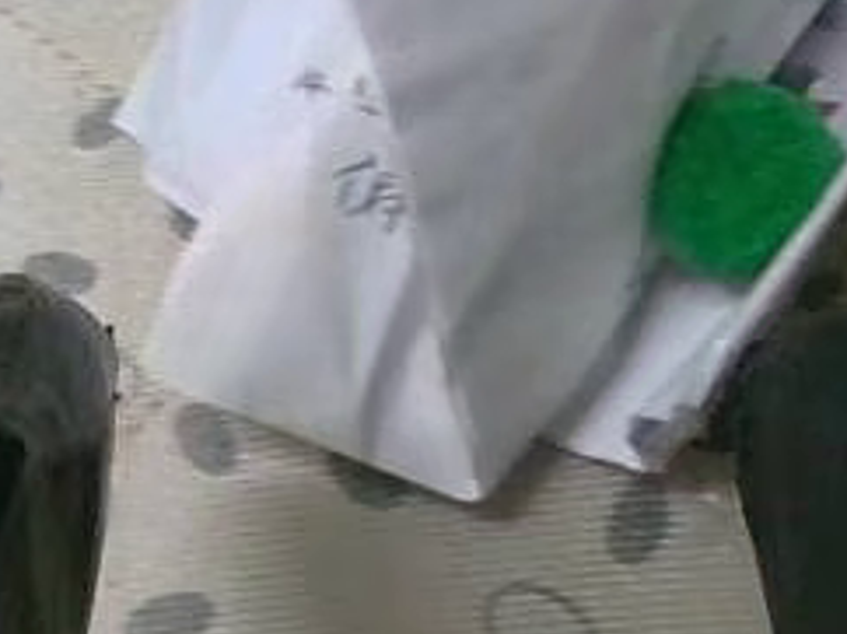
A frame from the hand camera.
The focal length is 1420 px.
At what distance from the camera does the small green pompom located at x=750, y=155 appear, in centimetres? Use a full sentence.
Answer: The z-distance from the camera to the small green pompom located at x=750, y=155 is 12.0 centimetres.
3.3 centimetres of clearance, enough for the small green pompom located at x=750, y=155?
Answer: yep
